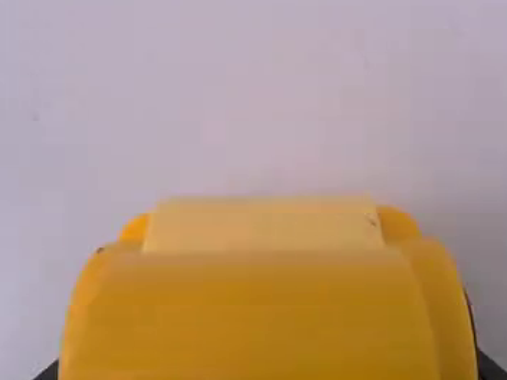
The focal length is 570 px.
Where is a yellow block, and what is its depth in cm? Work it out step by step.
Pixel: (258, 326)
Opposite edges: (61, 354), (476, 354)
Apparent span = 476 − 61 = 415 px
Physical span ≈ 4.9 cm
Distance = focal length × physical span ÷ apparent span = 570 × 4.9 ÷ 415 = 6.7 cm
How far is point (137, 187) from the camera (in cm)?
12.1
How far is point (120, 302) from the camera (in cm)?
6.4
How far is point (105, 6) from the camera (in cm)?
13.1
